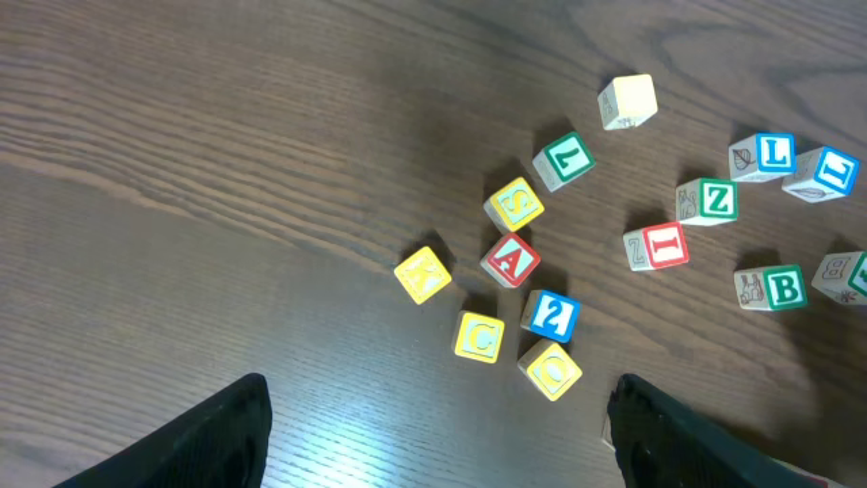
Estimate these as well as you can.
Do you know how wide the yellow cube seen at (423, 275) is? Give it in cm. Format: JSON
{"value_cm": 3.0}
Roughly how far is the block seen at (627, 96) from the yellow cube seen at (423, 275) in the actual scene? Give it in cm. Format: JSON
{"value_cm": 20.2}
